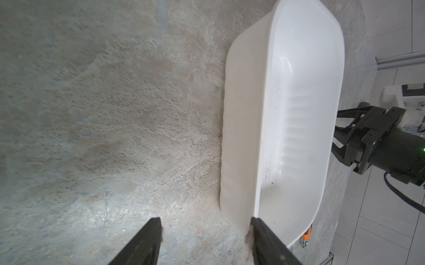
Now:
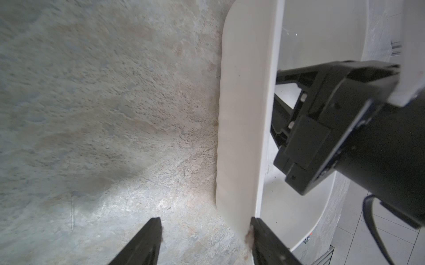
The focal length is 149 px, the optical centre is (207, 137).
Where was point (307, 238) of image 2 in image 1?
[305, 241]
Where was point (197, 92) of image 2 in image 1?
[205, 110]
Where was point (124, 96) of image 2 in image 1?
[149, 114]
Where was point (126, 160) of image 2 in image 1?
[148, 166]
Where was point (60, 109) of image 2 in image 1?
[103, 126]
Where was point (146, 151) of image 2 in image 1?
[164, 159]
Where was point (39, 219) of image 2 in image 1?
[81, 213]
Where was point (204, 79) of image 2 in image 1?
[210, 98]
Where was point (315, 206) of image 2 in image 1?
[309, 208]
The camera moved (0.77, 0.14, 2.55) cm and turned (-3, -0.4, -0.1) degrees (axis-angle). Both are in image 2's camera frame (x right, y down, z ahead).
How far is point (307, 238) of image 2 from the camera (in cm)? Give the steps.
Same point in image 1: (305, 241)
Lens distortion: small, but non-square pixels can throw off triangulation
Estimated depth ≈ 36.0 cm
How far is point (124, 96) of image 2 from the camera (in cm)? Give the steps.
Same point in image 1: (149, 114)
Lens distortion: small
With the camera's turn undone = (149, 114) rotated by (3, 0.4, 0.1) degrees = (150, 106)
Parallax in x = 150 - 124 = 26 px
Pixels from centre = 150 - 207 = -57 px
Depth = (focal length · move right - pixels from centre · move ahead) / parallax = (149 · 0.77 - (-57) · 2.55) / 26 = (114.73 - (-145.35)) / 26 = 260.08 / 26 = 10.0 cm
